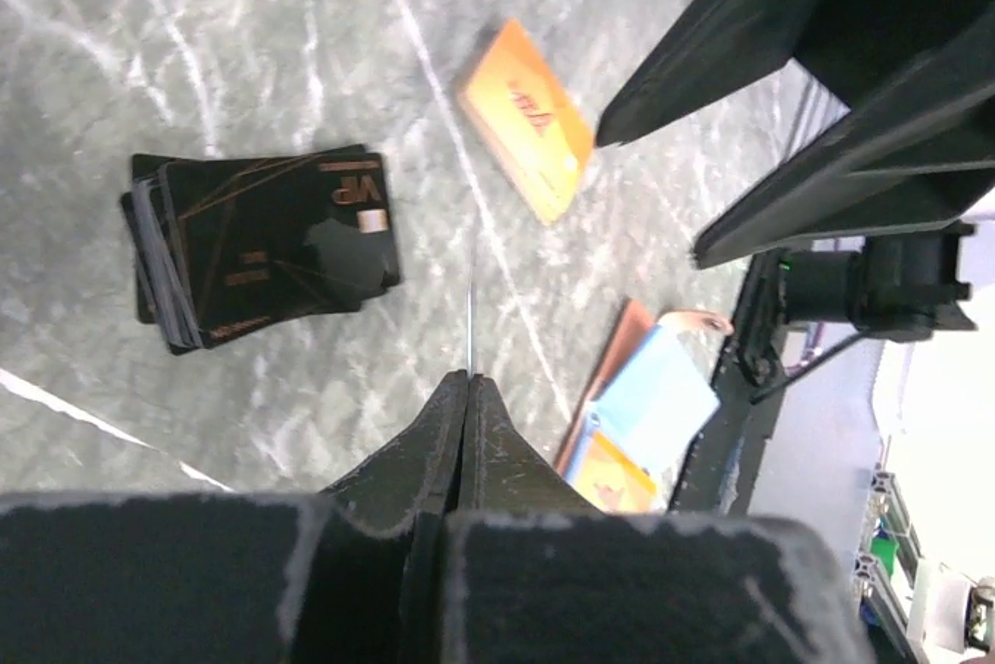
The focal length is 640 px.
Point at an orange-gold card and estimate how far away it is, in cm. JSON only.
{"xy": [524, 115], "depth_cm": 31.4}
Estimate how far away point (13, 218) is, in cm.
17.5
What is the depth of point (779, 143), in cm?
57.8
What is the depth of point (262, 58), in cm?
22.5
